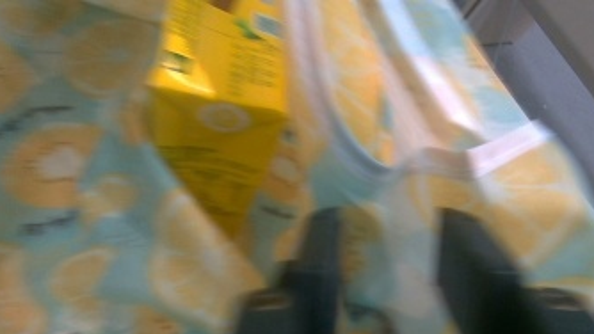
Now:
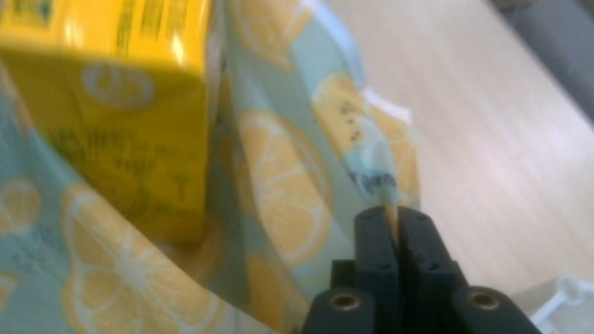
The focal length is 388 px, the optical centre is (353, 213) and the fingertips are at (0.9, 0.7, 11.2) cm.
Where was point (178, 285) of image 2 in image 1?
[241, 272]
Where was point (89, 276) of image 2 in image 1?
[171, 259]
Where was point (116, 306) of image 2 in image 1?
[191, 284]
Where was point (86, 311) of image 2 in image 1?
[165, 284]
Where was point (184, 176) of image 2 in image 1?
[245, 187]
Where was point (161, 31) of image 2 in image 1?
[258, 85]
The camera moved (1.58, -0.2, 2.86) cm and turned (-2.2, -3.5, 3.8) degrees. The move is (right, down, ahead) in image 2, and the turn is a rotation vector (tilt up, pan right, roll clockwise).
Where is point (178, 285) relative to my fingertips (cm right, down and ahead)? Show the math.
Same point in image 1: (241, 272)
Lens distortion: small
With the camera's turn undone = (241, 272) rotated by (2.2, 3.5, -3.8) degrees = (270, 262)
Shift in x = 270 − 178 = 92 px
Pixels from centre = 270 − 353 = -83 px
Depth = (focal length × move right − pixels from centre × move ahead) / shift = (388 × 1.58 − (-83) × 2.86) / 92 = (613.04 − (-237.38)) / 92 = 850.42 / 92 = 9.2 cm
Right of the camera = (x − centre x) × depth / focal length = (178 − 353) × 9.2 / 388 = -4.1 cm
Down from the camera = (y − centre y) × depth / focal length = (285 − 213) × 9.2 / 388 = 1.7 cm
From the fingertips = (right, down, depth) − fingertips = (-4.1, 1.7, 9.2) − (0.9, 0.7, 11.2) = (-5.0, 1.0, -2.0) cm
Between the fingers? no
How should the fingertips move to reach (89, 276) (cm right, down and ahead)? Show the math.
Same point in image 1: (171, 259)
Lens distortion: small
With the camera's turn undone = (171, 259) rotated by (2.2, 3.5, -3.8) degrees = (203, 254)
Shift in x = 203 − 89 = 114 px
Pixels from centre = 203 − 353 = -150 px
Depth = (focal length × move right − pixels from centre × move ahead) / shift = (388 × 1.58 − (-150) × 2.86) / 114 = (613.04 − (-429)) / 114 = 1042.04 / 114 = 9.1 cm
Right of the camera = (x − centre x) × depth / focal length = (89 − 353) × 9.1 / 388 = -6.2 cm
Down from the camera = (y − centre y) × depth / focal length = (276 − 213) × 9.1 / 388 = 1.5 cm
From the fingertips = (right, down, depth) − fingertips = (-6.2, 1.5, 9.1) − (0.9, 0.7, 11.2) = (-7.1, 0.8, -2.1) cm
Between the fingers? no
